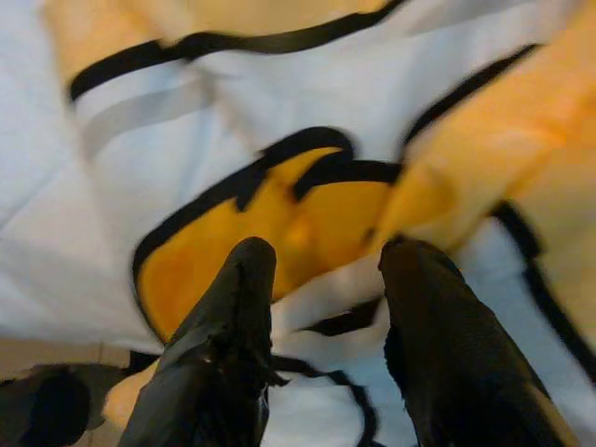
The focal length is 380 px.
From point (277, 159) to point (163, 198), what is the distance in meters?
0.039

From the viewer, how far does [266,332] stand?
0.077m

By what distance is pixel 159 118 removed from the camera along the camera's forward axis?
0.376ft

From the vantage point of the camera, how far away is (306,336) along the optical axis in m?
0.121

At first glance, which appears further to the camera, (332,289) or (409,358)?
(332,289)

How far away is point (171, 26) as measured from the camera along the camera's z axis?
10.9 centimetres

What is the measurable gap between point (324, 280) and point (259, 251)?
0.094 ft

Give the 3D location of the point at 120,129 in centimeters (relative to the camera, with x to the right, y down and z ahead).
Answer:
(-5.5, -2.8, 11.6)

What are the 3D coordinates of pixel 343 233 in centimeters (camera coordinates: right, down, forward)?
(1.5, 0.4, 11.8)

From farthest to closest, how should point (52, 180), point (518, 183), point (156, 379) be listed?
point (52, 180) → point (518, 183) → point (156, 379)

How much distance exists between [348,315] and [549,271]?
56 mm

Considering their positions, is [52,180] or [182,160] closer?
[182,160]

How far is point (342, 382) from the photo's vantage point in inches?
5.08

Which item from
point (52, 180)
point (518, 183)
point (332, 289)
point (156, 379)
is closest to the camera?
point (156, 379)

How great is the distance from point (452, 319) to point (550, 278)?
5.3 cm

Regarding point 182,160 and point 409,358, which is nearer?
point 409,358

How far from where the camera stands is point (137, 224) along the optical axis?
0.426 ft

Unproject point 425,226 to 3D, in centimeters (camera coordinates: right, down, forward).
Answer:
(3.4, 0.2, 10.0)

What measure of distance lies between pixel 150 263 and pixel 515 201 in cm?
11.6

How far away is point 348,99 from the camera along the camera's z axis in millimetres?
108

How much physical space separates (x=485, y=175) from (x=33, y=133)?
0.561 feet

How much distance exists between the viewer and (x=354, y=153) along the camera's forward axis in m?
0.111

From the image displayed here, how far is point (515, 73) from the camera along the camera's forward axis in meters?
0.098
